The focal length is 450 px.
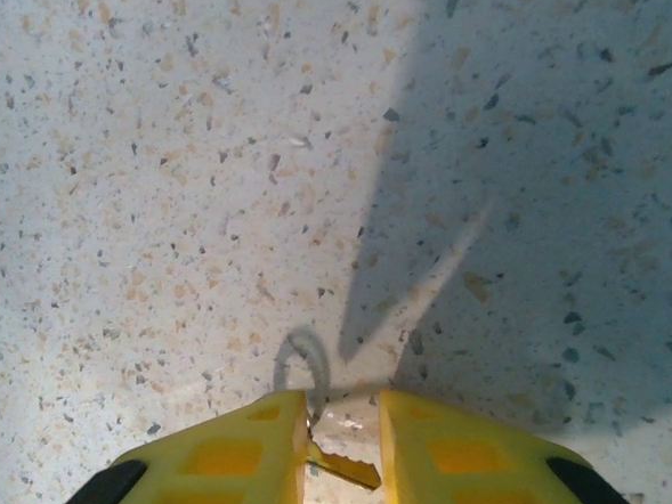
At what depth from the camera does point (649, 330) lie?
0.073 metres

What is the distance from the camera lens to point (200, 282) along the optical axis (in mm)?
106

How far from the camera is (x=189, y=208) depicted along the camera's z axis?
103 millimetres

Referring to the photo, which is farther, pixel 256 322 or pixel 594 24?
pixel 256 322

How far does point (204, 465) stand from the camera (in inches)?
2.85

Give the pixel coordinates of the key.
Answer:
[346,464]

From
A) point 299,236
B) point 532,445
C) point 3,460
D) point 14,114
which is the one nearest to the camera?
point 532,445

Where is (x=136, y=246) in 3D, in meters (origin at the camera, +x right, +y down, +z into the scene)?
(-0.050, -0.001, 0.111)

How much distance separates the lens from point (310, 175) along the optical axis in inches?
3.54

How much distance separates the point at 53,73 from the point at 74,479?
121 millimetres

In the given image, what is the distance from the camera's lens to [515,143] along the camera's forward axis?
0.075 meters

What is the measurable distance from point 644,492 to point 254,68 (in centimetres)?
10.7

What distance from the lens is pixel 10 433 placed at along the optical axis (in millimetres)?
148

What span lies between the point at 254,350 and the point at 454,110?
67 mm

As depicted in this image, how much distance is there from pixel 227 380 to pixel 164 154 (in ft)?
0.182

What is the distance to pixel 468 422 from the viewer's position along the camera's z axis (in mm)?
75

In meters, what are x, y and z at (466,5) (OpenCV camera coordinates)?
(0.022, -0.041, 0.074)

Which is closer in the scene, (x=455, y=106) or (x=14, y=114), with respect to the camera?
(x=455, y=106)
